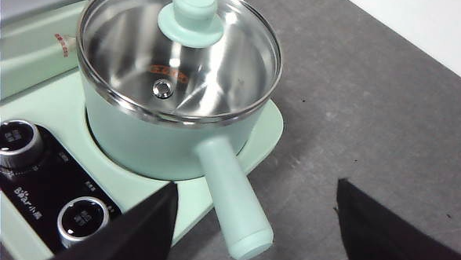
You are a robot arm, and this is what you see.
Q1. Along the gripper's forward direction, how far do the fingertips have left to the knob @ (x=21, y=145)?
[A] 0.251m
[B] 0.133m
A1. [B]

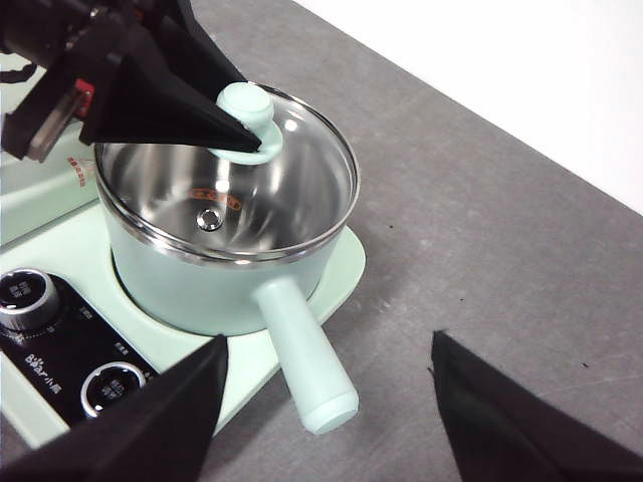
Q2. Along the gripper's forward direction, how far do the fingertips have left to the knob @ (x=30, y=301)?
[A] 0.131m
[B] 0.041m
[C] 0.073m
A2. [A]

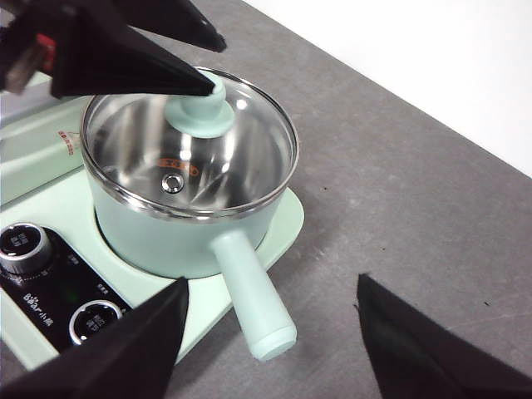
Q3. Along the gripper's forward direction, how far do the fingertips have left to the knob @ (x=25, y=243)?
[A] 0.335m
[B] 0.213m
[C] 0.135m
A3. [C]

